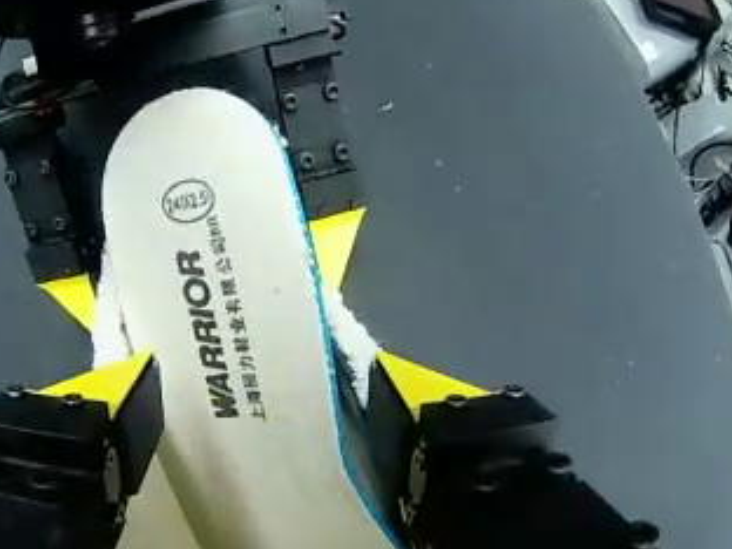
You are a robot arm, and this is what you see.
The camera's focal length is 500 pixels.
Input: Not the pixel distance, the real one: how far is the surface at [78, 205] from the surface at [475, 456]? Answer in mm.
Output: approximately 154 millimetres
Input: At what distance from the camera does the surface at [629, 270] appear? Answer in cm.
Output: approximately 22.4 centimetres
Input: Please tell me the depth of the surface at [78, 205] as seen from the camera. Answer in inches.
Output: approximately 6.2 inches
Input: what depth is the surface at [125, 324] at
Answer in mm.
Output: approximately 137 millimetres
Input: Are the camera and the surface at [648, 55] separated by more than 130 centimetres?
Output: no
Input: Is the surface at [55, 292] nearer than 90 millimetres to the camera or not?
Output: no
